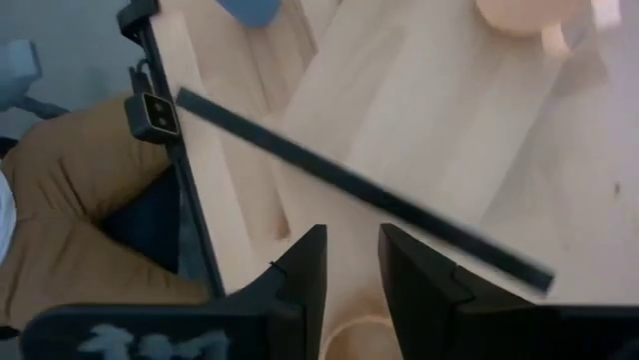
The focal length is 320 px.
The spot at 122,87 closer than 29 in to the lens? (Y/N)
N
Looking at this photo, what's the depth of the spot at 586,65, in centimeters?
Looks like 28.7 cm.
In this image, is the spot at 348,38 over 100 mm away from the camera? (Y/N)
Y
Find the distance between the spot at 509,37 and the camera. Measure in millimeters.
263 mm, roughly.
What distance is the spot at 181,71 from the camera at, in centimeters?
That's 38.7 cm.
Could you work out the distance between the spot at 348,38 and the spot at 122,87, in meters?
Close to 1.485 m.
